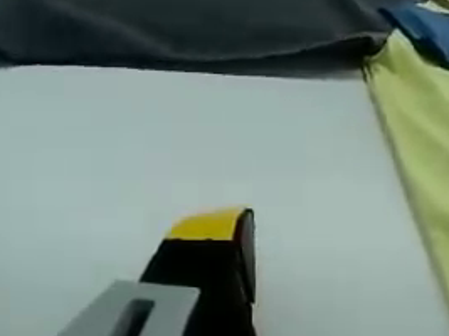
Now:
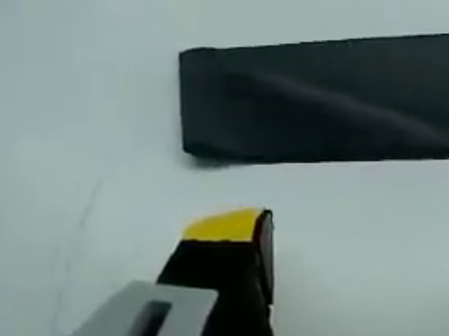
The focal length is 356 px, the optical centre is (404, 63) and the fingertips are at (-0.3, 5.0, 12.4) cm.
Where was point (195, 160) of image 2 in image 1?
out of view
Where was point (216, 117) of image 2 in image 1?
[11, 30]
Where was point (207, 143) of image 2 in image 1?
out of view
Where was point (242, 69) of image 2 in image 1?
out of view
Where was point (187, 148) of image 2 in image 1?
out of view
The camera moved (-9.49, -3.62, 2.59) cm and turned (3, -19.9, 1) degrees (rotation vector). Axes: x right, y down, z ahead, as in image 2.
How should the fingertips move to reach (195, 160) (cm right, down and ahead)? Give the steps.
Same point in image 1: out of view, so can't triangulate
Depth ≈ 14.5 cm
Right of the camera ≈ -10.0 cm
Down from the camera ≈ 4.7 cm
From the fingertips = (right, down, depth) - fingertips = (-10.0, 4.7, 14.5) - (-0.3, 5.0, 12.4) = (-9.7, -0.3, 2.1) cm
Would the fingertips close on that exact spot? no
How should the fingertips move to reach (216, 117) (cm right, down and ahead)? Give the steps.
Same point in image 1: (11, 30)
Lens distortion: too large to triangulate
Depth ≈ 16.4 cm
Right of the camera ≈ -9.7 cm
Down from the camera ≈ 2.8 cm
From the fingertips = (right, down, depth) - fingertips = (-9.7, 2.8, 16.4) - (-0.3, 5.0, 12.4) = (-9.4, -2.2, 4.0) cm
Would the fingertips close on that exact spot? no
